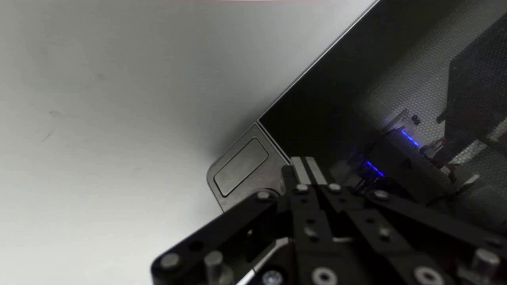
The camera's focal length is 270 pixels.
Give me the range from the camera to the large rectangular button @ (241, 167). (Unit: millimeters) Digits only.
255
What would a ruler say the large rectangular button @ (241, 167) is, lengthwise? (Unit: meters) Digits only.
0.06
